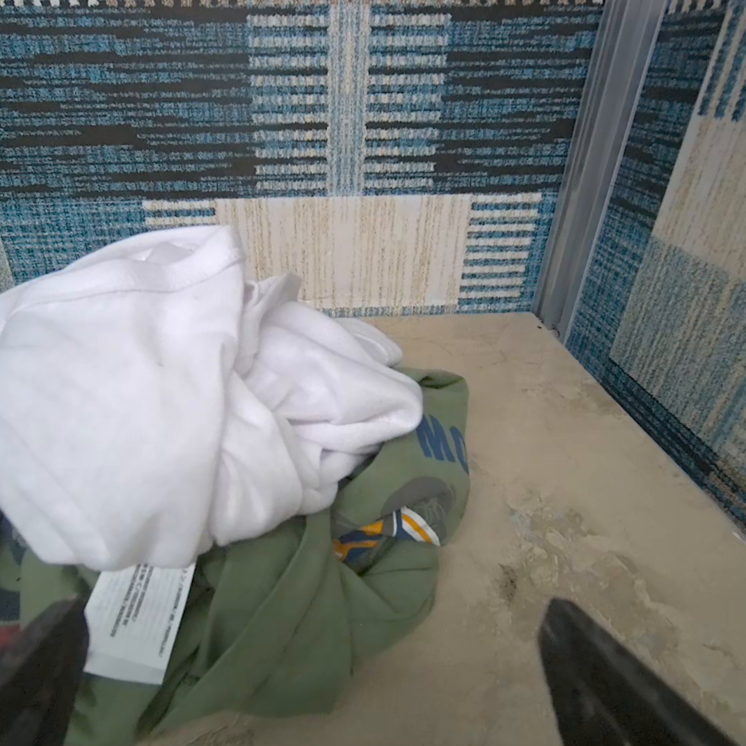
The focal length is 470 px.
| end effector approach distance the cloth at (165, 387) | 2.5 inches. |
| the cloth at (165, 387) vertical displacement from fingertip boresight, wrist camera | 0.7 inches up. |
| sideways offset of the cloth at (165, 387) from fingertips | 1.7 inches to the left. |
